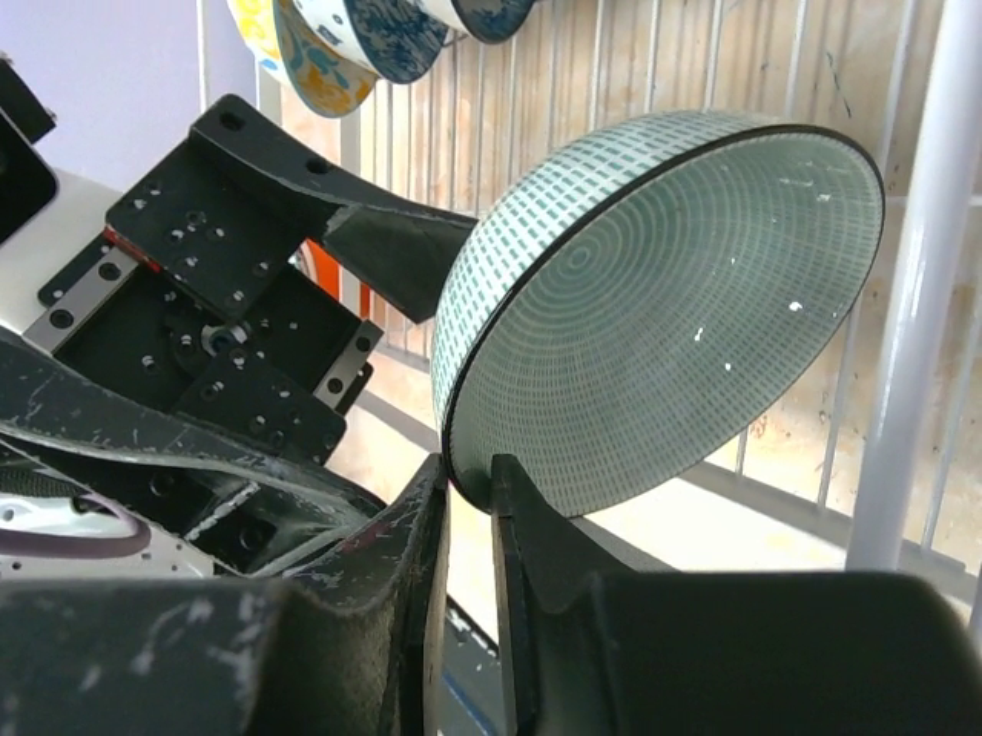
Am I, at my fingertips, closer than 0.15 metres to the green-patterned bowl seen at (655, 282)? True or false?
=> true
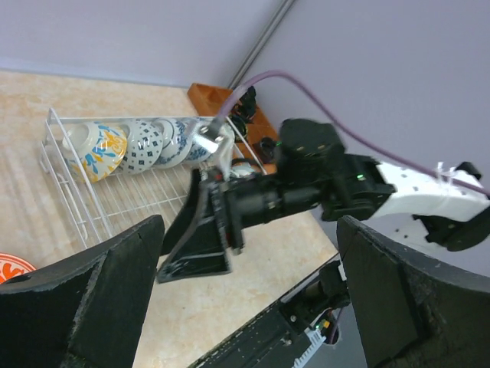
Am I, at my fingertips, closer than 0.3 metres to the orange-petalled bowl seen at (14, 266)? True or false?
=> false
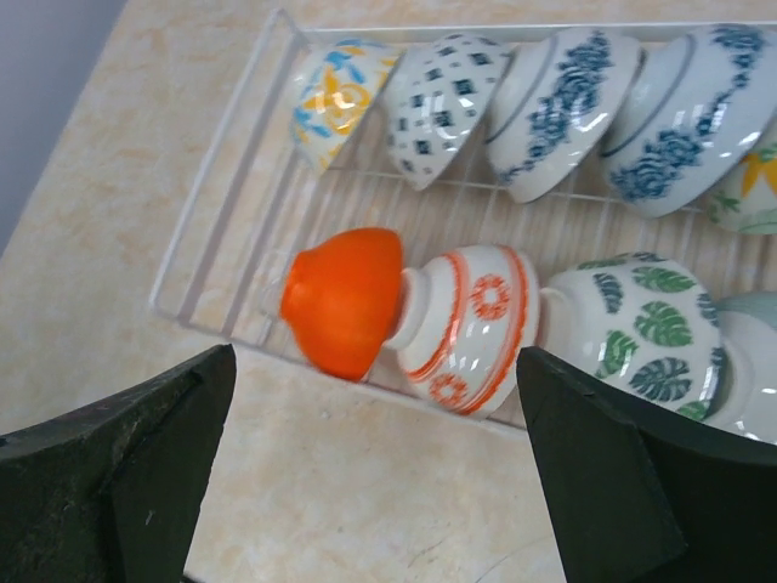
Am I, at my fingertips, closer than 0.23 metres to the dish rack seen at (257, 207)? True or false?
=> false
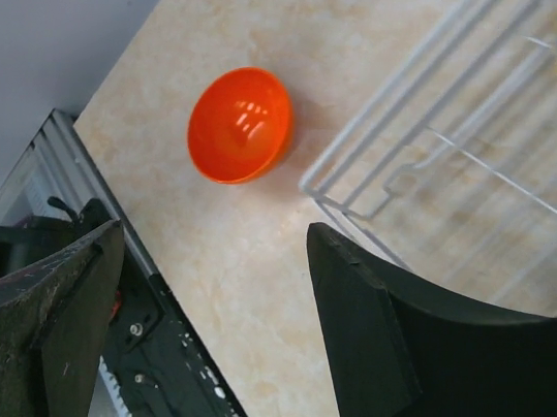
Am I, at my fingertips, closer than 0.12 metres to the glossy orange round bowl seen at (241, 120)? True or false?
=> false
